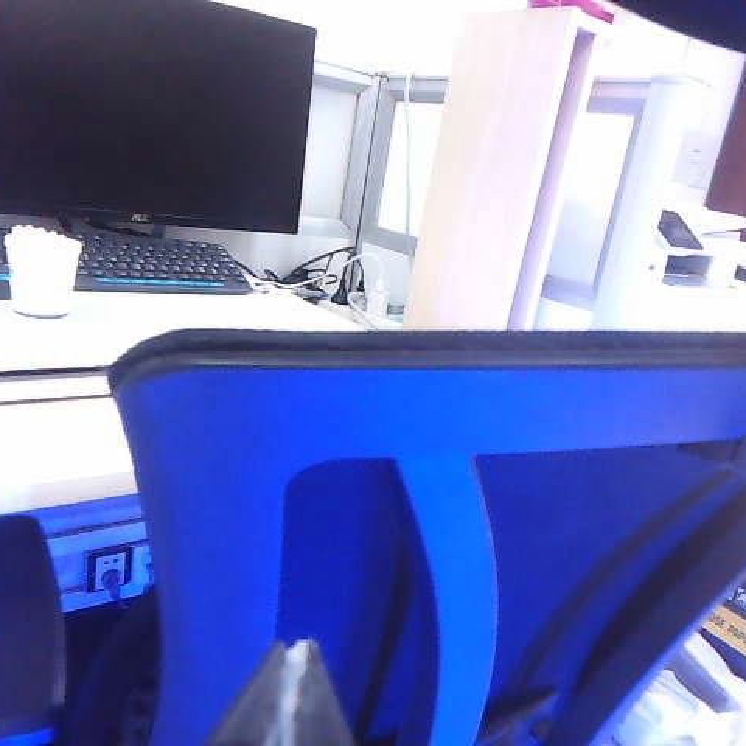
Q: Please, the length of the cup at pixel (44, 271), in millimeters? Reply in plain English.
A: The actual length of the cup at pixel (44, 271) is close to 101 mm.
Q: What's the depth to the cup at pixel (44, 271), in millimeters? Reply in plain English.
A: Looking through the camera, the cup at pixel (44, 271) is about 799 mm away.
